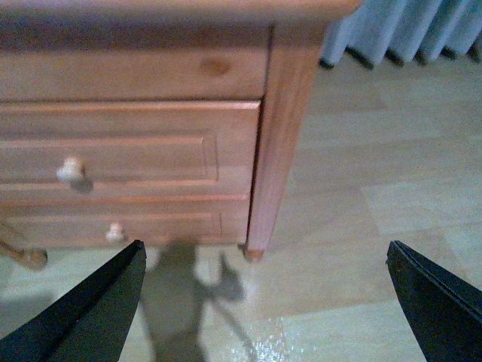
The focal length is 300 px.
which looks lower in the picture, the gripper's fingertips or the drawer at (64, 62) The gripper's fingertips
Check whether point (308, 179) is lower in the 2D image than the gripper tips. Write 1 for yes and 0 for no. 0
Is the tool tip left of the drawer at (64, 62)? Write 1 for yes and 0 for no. 0
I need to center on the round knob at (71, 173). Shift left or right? Left
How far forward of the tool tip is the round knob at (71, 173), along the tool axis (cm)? ~18.4 centimetres
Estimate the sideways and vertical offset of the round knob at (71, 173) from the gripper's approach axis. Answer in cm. Left by 17.7 centimetres, down by 6.8 centimetres
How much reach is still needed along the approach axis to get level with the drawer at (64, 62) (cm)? ~14.3 centimetres
